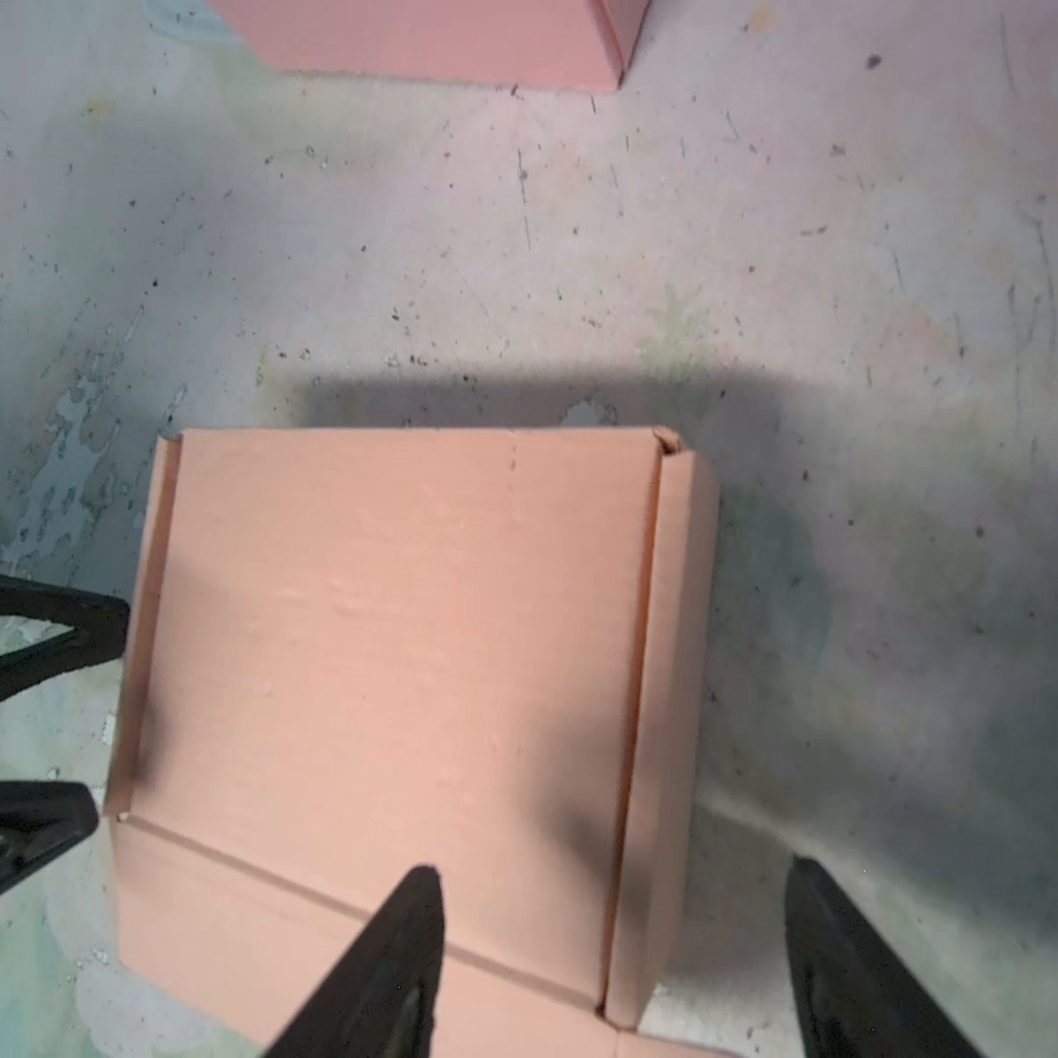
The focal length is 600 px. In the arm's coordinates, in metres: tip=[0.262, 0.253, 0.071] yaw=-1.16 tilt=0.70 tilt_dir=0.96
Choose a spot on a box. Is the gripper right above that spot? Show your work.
Box: at (494, 41)
Going straight down, the gripper lands at: (635, 859)
Gap right in the image ≈ -0.047 m
Gap up in the image ≈ 0.193 m
Image right, in the arm's axes = (cos(yaw), sin(yaw)) = (cos(-1.16), sin(-1.16)) = (0.399, -0.917)
Image up, in the arm's axes = (-sin(yaw), cos(yaw)) = (0.917, 0.399)
Move = gap right * image right + gap up * image up = -0.047 * (0.399, -0.917) + 0.193 * (0.917, 0.399) = (0.158, 0.120) m
Target = tip + move = (0.262, 0.253) + (0.158, 0.120) = (0.420, 0.373) m
Length of the move = sqrt(0.158^2 + 0.120^2) = 0.198 m
Lined up (within 0.02 m)? 0.198 >= 0.02, so no
